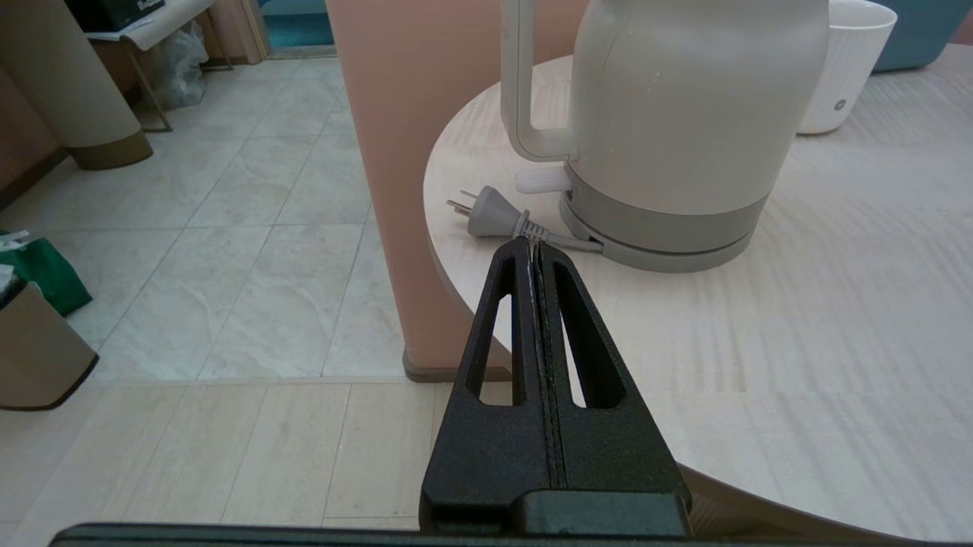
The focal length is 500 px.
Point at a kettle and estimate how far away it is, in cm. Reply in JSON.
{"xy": [694, 78], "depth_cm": 25.1}
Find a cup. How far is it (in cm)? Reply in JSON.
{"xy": [856, 25], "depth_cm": 44.2}
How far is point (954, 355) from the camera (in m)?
0.278
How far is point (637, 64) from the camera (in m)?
0.258
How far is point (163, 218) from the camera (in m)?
1.607
